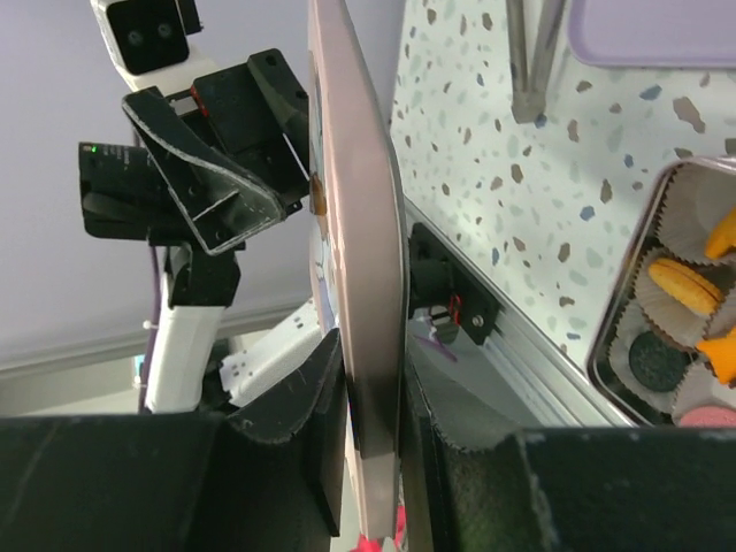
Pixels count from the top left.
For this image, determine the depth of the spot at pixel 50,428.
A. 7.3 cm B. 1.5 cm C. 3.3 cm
C.
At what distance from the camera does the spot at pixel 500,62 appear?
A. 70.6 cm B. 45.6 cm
B.
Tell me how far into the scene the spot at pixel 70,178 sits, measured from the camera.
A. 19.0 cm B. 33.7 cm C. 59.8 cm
C.
